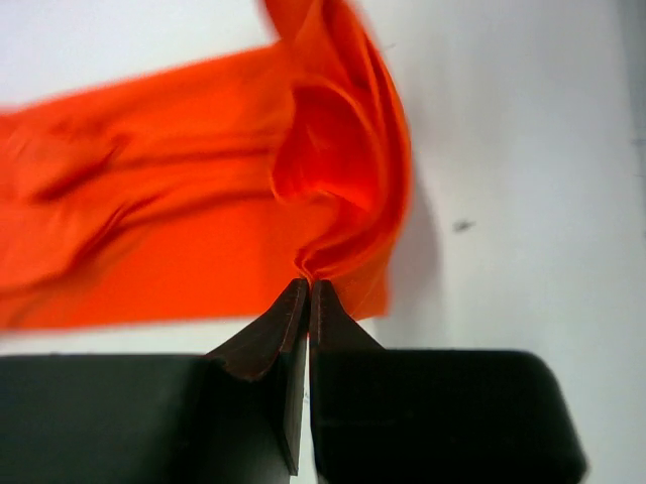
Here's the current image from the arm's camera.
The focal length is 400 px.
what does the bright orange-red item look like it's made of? thin woven fabric
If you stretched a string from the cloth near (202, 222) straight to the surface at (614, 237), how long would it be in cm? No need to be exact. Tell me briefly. approx 30 centimeters
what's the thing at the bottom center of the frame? It's a black two-fingered gripper, with its fingertips together.
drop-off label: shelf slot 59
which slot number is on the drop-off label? slot 59
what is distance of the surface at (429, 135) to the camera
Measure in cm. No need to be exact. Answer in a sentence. That's 29 centimeters.
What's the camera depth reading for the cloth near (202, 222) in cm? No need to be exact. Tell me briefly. 33 centimeters from the camera.
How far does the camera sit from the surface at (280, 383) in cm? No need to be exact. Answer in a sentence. I'd estimate 8 centimeters.
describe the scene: A black gripper reaches in from the bottom of the frame and seems to be pinching a bright orange-red cloth. The cloth lies partly folded on a plain whitish surface, with some of it lifted up near the top. There's also a small dark mark on the surface to the right.
